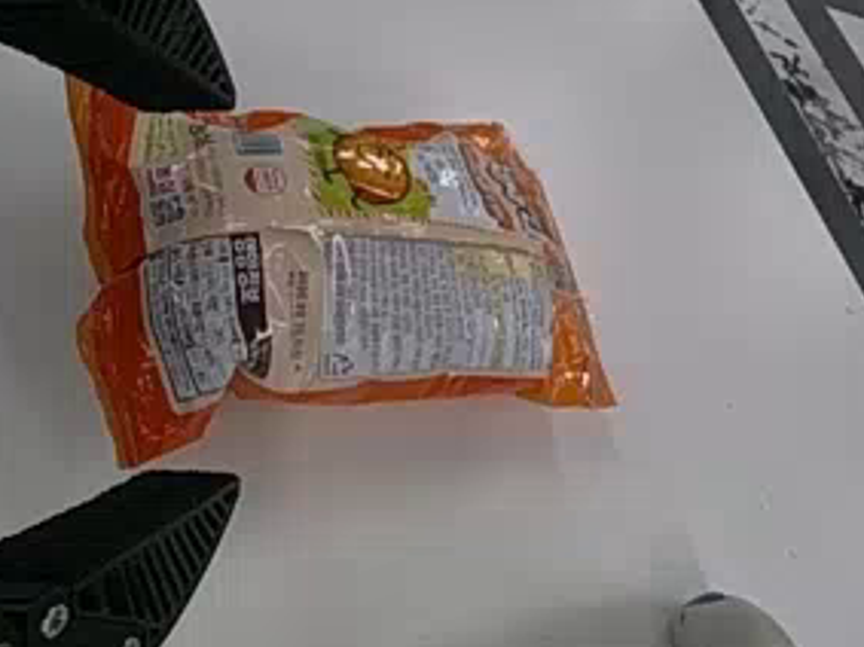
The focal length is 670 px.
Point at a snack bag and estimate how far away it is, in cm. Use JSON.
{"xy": [355, 276], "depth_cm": 25.3}
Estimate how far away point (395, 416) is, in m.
0.300
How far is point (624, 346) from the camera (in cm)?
38.9
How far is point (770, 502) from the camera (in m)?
0.385
